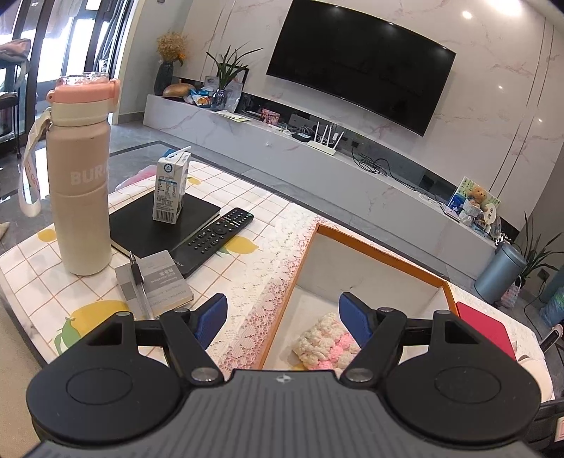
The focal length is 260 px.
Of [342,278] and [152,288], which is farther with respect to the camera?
[342,278]

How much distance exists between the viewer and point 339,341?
28.4 centimetres

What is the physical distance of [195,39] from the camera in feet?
5.841

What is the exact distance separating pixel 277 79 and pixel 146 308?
6.483ft

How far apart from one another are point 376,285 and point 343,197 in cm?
145.4

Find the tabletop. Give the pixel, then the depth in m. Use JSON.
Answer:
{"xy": [267, 225], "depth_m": 0.518}

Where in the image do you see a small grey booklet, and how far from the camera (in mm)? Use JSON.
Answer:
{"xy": [158, 285], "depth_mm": 287}

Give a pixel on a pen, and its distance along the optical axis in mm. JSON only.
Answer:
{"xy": [138, 278], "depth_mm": 279}

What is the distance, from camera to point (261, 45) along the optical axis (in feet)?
5.457

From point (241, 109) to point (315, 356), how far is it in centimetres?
211.6

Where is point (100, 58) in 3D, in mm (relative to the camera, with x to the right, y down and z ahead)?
(-1824, -1757, 1681)

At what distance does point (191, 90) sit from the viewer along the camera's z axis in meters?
1.860

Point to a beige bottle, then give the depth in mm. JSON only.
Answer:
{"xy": [79, 183], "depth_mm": 209}

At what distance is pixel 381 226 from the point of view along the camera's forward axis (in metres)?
1.729

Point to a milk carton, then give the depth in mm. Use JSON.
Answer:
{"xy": [171, 190], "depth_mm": 372}

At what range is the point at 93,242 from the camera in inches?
10.23

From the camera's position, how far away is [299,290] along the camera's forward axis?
38.9cm

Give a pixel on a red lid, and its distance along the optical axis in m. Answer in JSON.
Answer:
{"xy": [486, 327], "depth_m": 0.263}

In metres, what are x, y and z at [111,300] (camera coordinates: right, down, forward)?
(-0.209, 0.080, 0.265)

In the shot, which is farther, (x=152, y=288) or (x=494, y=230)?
(x=494, y=230)

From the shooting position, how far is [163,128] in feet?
6.561

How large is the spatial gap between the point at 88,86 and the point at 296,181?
5.536 feet
